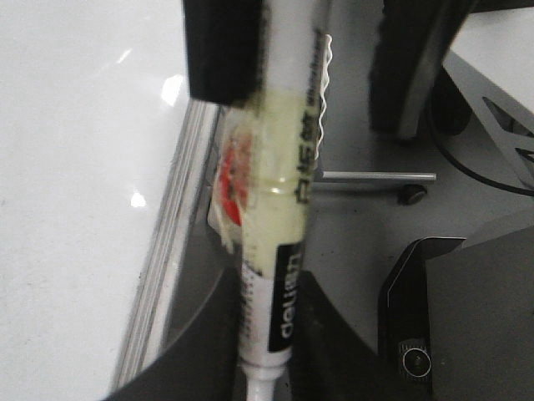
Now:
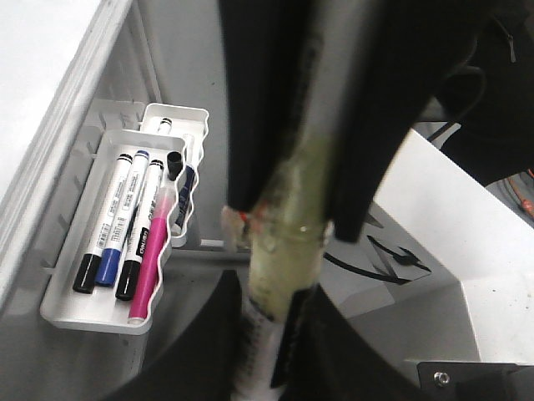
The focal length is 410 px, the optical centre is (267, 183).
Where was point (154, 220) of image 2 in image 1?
hidden
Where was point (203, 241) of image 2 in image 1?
[325, 173]
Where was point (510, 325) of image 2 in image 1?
out of view
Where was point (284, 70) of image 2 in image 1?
moved
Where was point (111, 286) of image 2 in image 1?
hidden
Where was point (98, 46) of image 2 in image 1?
out of view
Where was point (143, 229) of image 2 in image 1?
hidden
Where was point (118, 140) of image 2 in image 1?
hidden
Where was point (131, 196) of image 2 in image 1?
hidden
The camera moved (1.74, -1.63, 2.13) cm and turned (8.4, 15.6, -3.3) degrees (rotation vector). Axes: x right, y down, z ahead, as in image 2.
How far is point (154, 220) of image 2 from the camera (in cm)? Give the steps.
In image 1: hidden, so can't triangulate
Estimated depth ≈ 38.9 cm
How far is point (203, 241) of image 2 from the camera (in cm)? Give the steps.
In image 1: (325, 173)
Lens distortion: small
Corrected for the turn = (325, 173) rotated by (-8.4, -15.6, 3.3) degrees = (211, 234)
Shift in x = 211 - 203 = 8 px, too small to triangulate
Estimated depth ≈ 112.8 cm
